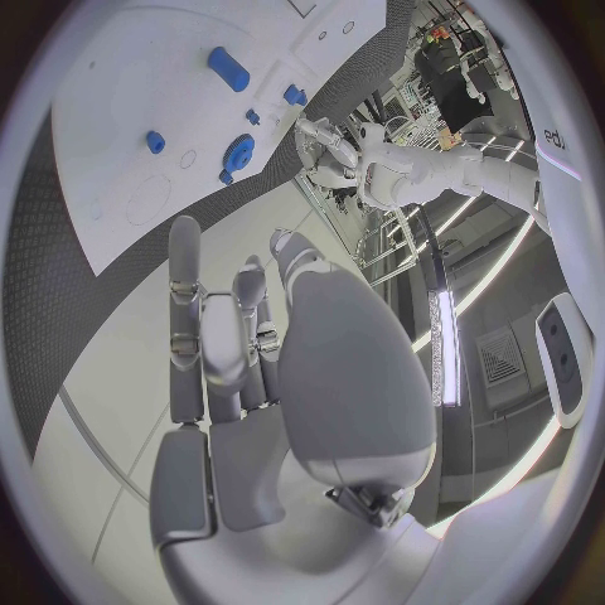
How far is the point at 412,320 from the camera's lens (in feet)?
7.016

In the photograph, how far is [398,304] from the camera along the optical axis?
242.6cm

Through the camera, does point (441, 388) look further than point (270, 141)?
Yes

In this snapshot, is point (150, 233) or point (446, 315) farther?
point (446, 315)

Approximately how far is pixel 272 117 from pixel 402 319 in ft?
8.659

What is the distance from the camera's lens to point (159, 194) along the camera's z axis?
15.9 cm

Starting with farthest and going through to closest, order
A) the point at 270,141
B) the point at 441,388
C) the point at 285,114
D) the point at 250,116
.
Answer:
the point at 441,388 → the point at 270,141 → the point at 285,114 → the point at 250,116

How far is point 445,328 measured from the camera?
524 millimetres

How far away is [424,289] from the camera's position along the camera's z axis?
7.133 feet

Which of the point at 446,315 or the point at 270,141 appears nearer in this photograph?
the point at 270,141

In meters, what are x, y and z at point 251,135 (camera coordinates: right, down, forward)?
(-0.077, -0.227, 0.229)

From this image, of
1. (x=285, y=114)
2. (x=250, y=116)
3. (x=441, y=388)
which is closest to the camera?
(x=250, y=116)

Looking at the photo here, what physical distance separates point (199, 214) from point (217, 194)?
0.166 feet

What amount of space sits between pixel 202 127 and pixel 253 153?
6.84 inches

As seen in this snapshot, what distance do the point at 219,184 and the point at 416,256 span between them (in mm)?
1467

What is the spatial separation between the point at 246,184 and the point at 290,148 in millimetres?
157

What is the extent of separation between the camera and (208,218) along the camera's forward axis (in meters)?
0.358

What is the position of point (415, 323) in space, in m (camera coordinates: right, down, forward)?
(1.724, 0.248, 2.105)

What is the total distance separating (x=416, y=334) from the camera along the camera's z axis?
2.025 metres

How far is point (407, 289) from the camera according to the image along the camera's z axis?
240.8cm

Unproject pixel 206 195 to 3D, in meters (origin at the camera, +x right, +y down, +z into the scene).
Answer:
(-0.170, -0.160, 0.269)

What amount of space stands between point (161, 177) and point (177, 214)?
0.095 meters

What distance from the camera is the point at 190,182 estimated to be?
0.657ft
